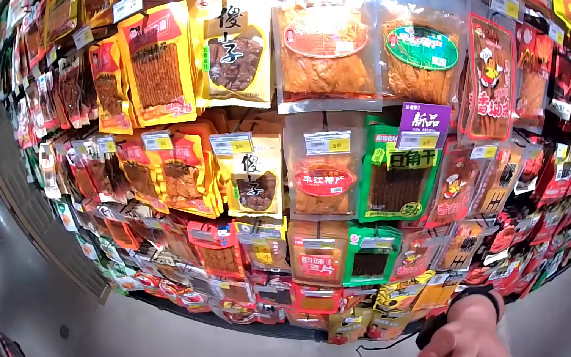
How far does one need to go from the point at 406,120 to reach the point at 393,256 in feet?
1.501

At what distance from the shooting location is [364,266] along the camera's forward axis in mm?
683

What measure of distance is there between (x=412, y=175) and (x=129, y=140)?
73.5cm

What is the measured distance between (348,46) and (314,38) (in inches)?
2.06

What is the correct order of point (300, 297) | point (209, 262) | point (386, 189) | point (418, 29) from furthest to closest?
point (300, 297) > point (209, 262) > point (386, 189) > point (418, 29)

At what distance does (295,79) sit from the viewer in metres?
0.353

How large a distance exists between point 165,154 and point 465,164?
0.741 metres

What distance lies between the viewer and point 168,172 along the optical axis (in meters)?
0.567

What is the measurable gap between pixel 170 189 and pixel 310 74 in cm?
47.7

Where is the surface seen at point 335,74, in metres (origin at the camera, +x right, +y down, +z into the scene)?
(0.077, -0.161, 0.330)

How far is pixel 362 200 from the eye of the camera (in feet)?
1.791

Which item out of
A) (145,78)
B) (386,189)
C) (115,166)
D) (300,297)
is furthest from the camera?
(300,297)

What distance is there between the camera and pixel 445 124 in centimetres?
33.6

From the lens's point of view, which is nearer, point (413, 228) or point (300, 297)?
point (413, 228)

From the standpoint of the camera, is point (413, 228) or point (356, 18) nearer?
point (356, 18)

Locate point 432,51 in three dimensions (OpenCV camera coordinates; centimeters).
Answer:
(24.2, -20.5, 28.5)

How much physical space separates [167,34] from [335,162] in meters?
0.449

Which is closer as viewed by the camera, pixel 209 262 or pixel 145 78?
pixel 145 78

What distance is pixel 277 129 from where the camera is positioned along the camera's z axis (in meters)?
0.568

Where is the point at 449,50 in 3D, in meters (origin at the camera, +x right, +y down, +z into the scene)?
(0.272, -0.206, 0.271)

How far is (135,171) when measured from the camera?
60.4cm

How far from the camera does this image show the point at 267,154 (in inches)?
21.14

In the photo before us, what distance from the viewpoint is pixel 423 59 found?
0.972ft
